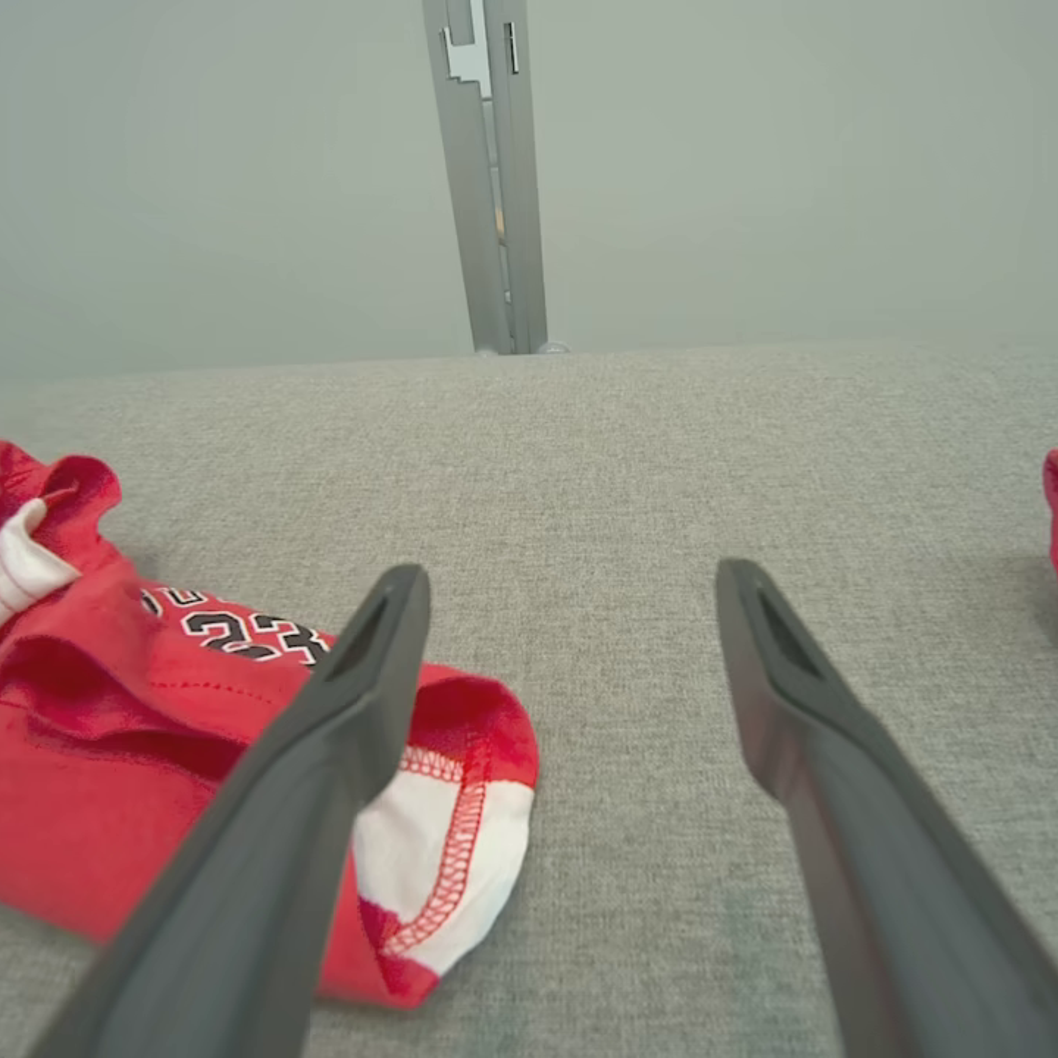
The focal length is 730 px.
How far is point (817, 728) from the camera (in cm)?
7.5
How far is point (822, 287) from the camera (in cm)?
66.7
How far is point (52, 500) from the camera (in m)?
0.19
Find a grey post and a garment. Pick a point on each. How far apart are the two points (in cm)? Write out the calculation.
Grey post: pixel (487, 177), depth ≈ 61.9 cm
Garment: pixel (47, 691), depth ≈ 15.4 cm
Gap in the image plane ≈ 34.1 cm
Depth gap = 61.9 − 15.4 = 46.5 cm
Total distance = √(gap in the image plane² + depth gap²) = √(34.1² + 46.5²) = 57.7 cm
